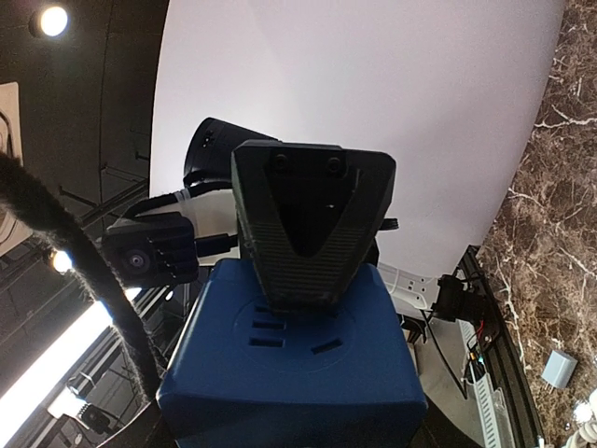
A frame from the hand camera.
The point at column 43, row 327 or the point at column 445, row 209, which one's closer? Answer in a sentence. The point at column 445, row 209 is nearer.
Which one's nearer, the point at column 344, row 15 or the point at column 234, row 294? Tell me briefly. the point at column 234, row 294
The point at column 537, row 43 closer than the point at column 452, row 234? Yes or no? yes
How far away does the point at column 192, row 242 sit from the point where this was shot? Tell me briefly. 6.4 in or so.
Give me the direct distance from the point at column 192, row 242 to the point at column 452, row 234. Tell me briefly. Best guess: 29.8 in.
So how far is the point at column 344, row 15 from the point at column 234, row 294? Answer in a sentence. That's roughly 27.7 in.
